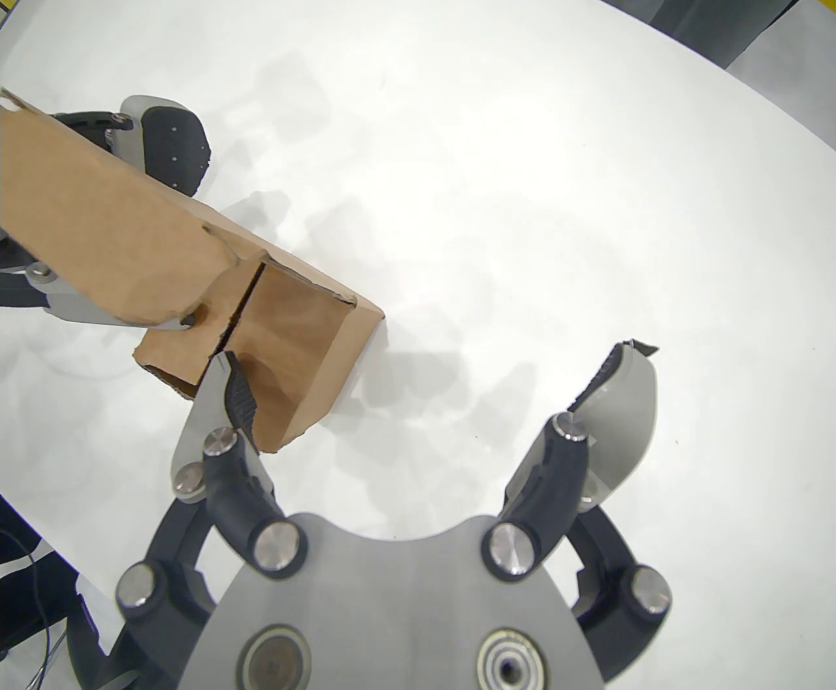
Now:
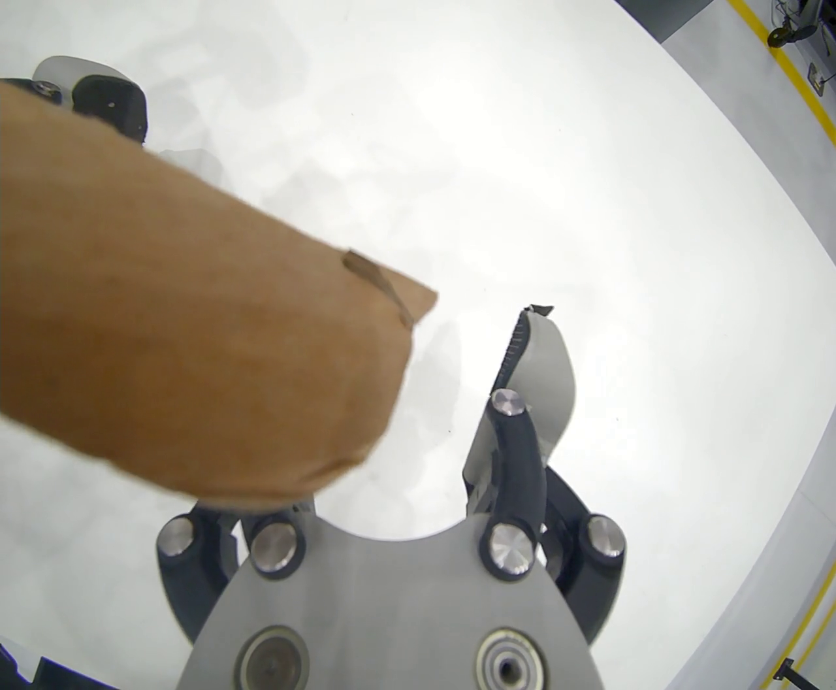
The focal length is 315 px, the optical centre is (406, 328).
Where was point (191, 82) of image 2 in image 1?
[251, 130]
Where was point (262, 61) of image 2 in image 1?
[303, 108]
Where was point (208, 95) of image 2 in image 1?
[263, 138]
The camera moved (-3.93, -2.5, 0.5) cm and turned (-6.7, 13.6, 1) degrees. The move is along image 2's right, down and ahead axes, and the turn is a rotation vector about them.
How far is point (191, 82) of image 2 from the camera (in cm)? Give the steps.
Same point in image 1: (251, 130)
Lens distortion: too large to triangulate
Depth ≈ 15.9 cm
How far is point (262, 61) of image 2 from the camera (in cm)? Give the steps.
Same point in image 1: (303, 108)
Lens distortion: too large to triangulate
Depth ≈ 16.4 cm
